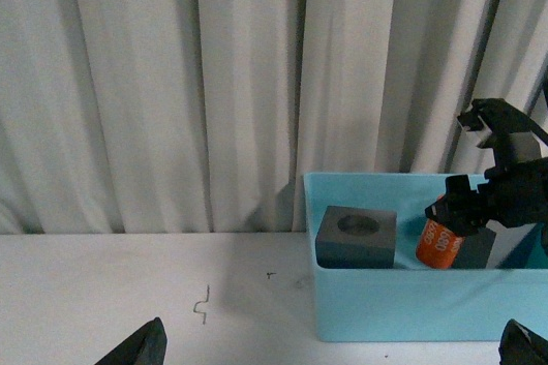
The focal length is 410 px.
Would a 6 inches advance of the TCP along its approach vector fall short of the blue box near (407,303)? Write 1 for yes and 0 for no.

1

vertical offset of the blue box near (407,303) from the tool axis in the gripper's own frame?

Move the gripper 191 millimetres down.

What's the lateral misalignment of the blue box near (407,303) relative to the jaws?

111 millimetres to the right, more or less.

